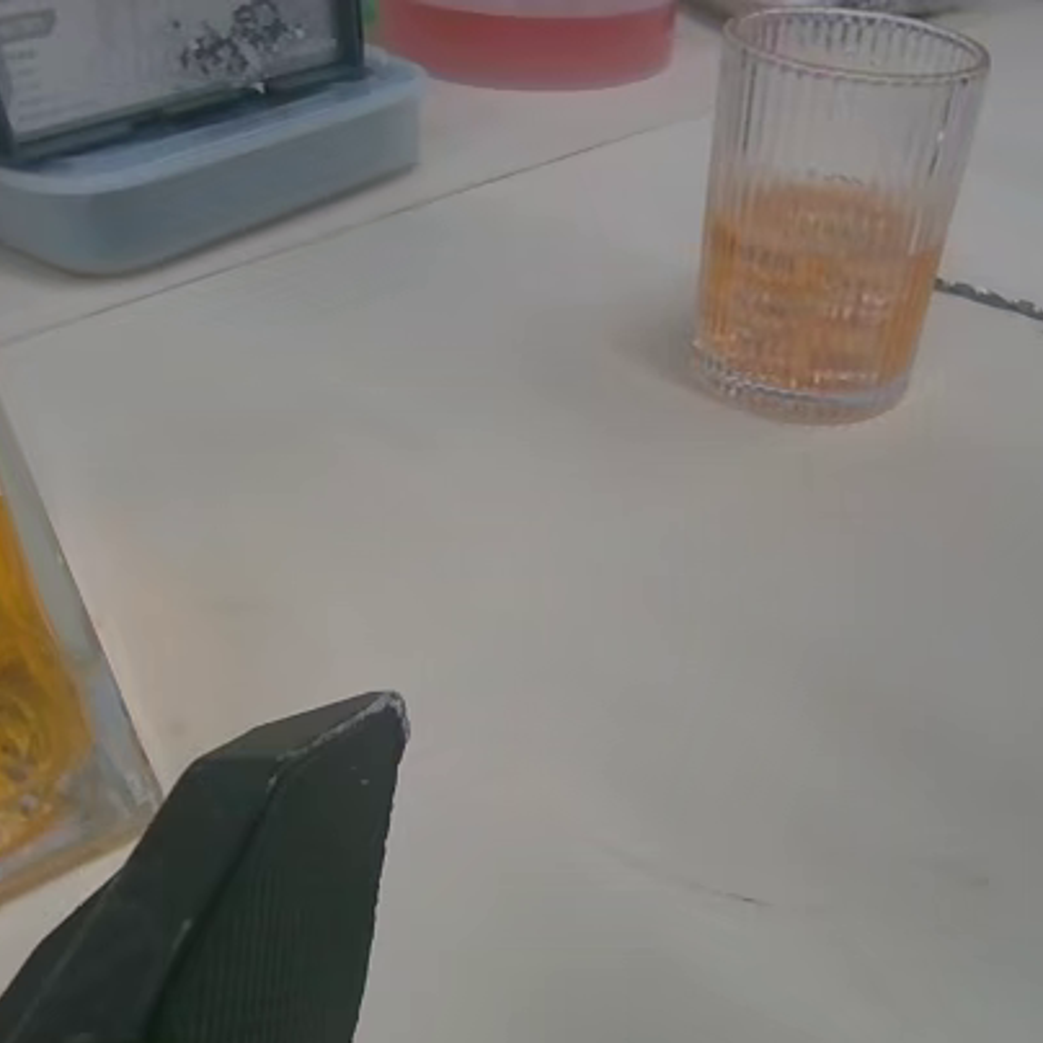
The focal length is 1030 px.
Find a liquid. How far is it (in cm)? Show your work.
Position in the image: (817, 282)
Edge pixels: (700, 278), (927, 297)
Size in pixels = √((927 - 700)² + (297 - 278)²) = 228 px
True size ≈ 6.2 cm
Distance = focal length · true size / size in pixels = 1030 · 6.2 / 228 = 28.0 cm
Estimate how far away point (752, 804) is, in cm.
19.1
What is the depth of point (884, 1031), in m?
0.158
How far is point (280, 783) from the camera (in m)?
0.072
